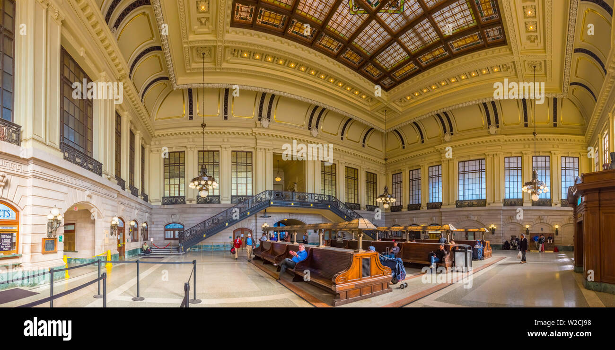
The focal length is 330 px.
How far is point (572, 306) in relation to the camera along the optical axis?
251 inches

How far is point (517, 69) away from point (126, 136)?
2057cm

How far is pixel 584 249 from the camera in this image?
855cm

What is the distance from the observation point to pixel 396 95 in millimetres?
22984

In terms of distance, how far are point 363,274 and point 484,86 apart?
17840 millimetres

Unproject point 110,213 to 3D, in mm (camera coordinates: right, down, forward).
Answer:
(-7694, 1487, 13039)

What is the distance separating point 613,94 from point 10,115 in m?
20.1

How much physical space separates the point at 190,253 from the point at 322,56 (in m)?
13.7

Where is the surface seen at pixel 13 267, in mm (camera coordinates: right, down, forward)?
(-6611, 2079, 7508)

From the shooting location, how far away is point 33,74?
8094mm

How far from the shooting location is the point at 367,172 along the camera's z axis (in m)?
29.5

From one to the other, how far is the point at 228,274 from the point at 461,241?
41.0ft

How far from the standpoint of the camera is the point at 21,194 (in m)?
7.74

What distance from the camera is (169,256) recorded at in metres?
17.2

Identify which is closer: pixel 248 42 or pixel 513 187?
pixel 248 42

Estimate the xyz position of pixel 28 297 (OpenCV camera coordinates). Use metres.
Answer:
(-5.72, 2.50, 6.84)

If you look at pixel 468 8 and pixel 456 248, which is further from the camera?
pixel 468 8

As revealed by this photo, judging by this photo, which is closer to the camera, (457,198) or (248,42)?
(248,42)

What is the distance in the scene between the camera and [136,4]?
1291 centimetres

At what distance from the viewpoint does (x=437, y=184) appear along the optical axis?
26.9 metres

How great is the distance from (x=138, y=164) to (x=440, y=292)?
17069 millimetres
